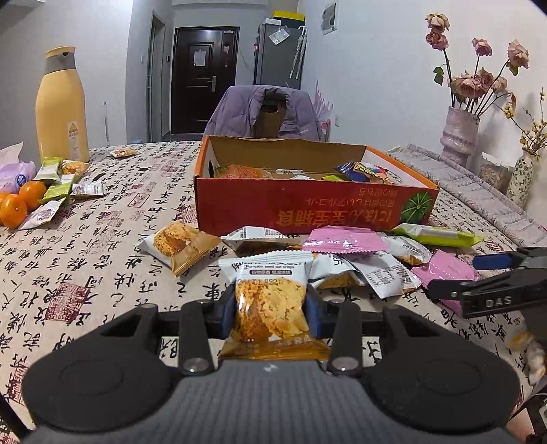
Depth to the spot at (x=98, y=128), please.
about 214.6cm

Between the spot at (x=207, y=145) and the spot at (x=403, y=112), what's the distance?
about 119.8cm

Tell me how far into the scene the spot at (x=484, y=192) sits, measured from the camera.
about 54.0cm

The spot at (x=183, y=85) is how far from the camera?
about 392.1cm

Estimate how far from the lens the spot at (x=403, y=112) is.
about 112.4cm

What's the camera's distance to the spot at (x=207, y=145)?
about 36.9cm

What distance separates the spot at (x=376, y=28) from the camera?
about 116.6cm

